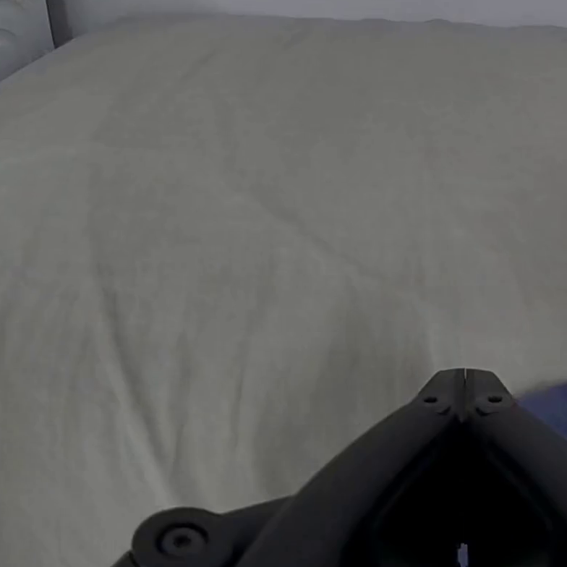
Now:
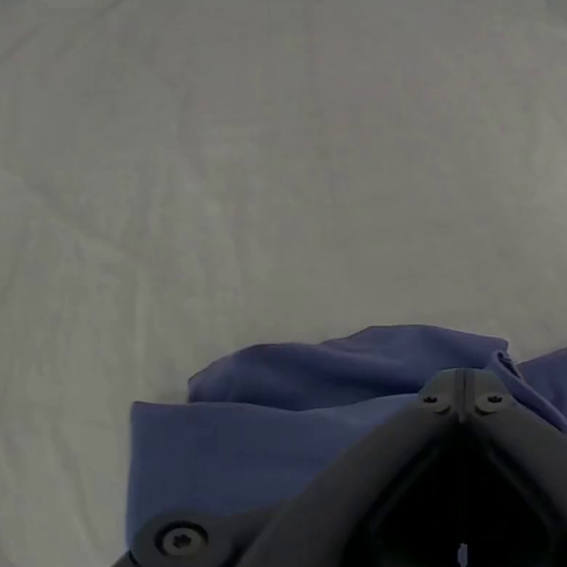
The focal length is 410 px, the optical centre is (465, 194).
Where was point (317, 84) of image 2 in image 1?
[544, 144]
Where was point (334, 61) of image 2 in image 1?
[549, 121]
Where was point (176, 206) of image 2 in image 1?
[449, 248]
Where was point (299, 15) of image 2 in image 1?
[496, 71]
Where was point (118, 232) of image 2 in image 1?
[392, 267]
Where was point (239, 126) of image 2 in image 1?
[487, 177]
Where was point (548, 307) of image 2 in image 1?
out of view
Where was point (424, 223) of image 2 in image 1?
out of view
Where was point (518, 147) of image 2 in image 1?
out of view
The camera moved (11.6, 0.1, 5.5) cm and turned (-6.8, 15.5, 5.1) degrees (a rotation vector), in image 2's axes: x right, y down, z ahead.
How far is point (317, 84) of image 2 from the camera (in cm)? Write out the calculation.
Same point in image 1: (544, 144)
Lens distortion: too large to triangulate
Depth by eye ≈ 41.8 cm
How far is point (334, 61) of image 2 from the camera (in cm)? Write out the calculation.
Same point in image 1: (549, 121)
Lens distortion: too large to triangulate
Depth by eye ≈ 47.0 cm
